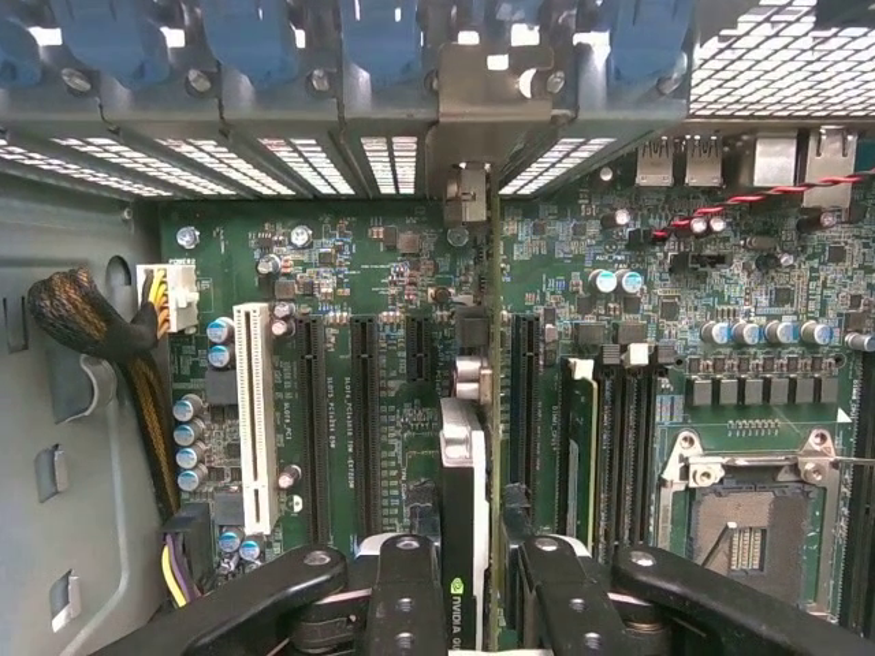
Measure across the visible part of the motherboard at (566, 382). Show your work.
Actual span ≈ 27.8 cm
Edge pixels: (171, 360), (862, 399)
Apparent span = √((862 - 171)² + (399 - 360)²) = 692 px
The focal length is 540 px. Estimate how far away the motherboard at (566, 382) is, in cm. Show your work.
Distance from the camera = focal length × actual span / apparent span = 540 × 27.8 / 692 = 21.7 cm
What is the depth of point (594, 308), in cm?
21.0
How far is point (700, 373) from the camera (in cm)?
21.4
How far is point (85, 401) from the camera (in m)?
0.163
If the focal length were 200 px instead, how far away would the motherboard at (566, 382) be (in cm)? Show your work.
Distance from the camera = focal length × actual span / apparent span = 200 × 27.8 / 692 = 8.0 cm
